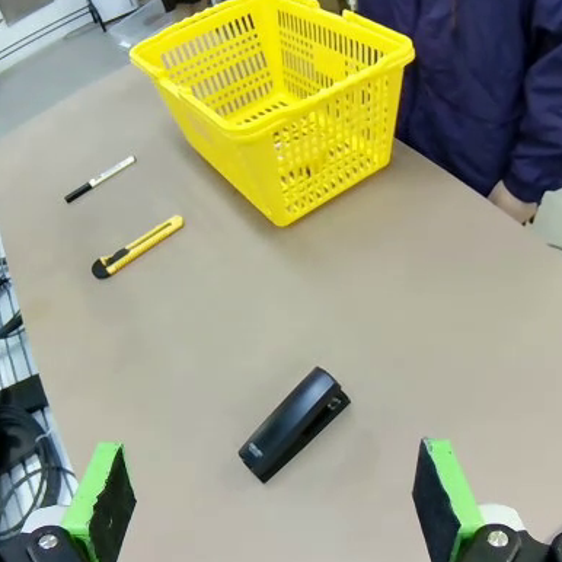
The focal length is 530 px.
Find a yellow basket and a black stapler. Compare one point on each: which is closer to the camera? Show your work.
Yellow basket: at (280, 86), depth ≈ 85.5 cm
Black stapler: at (318, 399), depth ≈ 47.3 cm
Depths: 47.3 < 85.5
Closer: black stapler
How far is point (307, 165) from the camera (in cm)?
61.0
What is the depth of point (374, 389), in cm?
51.8
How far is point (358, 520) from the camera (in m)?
0.442
